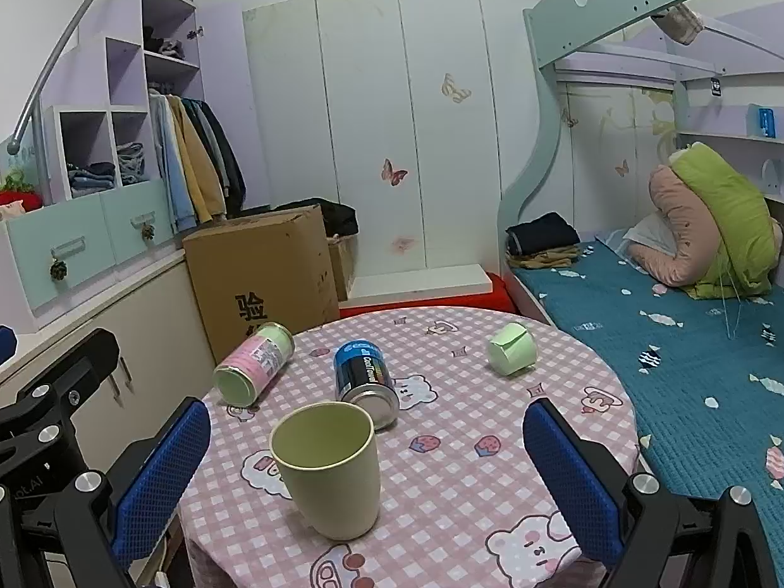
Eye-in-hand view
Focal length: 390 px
Suppose both were swapped for identical balls at the same spots. Which ball would appear larger, the pink can at (256,361) or the cup?
The cup.

Suppose a person claims the pink can at (256,361) is closer to the lens than the cup. Is that person right or wrong?
Wrong.

If this photo were printed and then turned round through a half circle, which side would the pink can at (256,361) be on, right or left?
Right.

